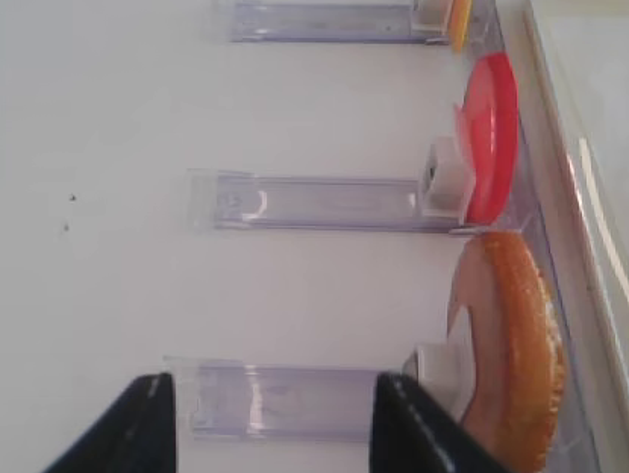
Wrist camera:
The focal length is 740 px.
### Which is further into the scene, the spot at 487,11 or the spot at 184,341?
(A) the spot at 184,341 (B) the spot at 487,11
B

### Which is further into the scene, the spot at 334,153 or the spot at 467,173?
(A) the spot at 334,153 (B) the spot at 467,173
A

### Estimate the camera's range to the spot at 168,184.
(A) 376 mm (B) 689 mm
A

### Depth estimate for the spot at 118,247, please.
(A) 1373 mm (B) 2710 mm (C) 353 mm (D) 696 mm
C

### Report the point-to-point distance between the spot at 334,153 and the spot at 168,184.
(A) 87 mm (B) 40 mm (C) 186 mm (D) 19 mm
A

